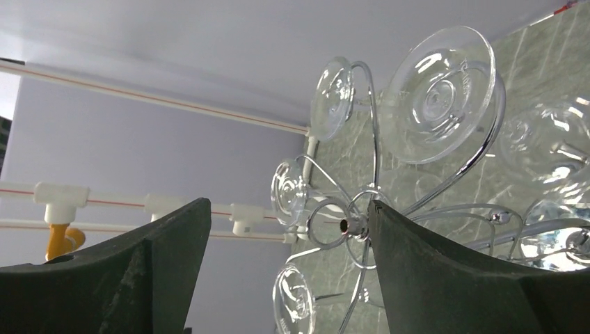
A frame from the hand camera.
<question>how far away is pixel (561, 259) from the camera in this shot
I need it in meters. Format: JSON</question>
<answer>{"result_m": 0.355}</answer>
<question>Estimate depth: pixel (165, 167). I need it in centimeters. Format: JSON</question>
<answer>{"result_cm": 98.3}</answer>
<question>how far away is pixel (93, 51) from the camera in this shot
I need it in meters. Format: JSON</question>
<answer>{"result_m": 0.759}</answer>
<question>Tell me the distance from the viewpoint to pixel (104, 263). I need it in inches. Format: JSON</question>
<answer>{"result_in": 2.7}</answer>
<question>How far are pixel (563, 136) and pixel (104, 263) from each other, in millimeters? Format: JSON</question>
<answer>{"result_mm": 504}</answer>
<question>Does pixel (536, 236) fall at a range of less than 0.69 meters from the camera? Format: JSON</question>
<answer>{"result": true}</answer>
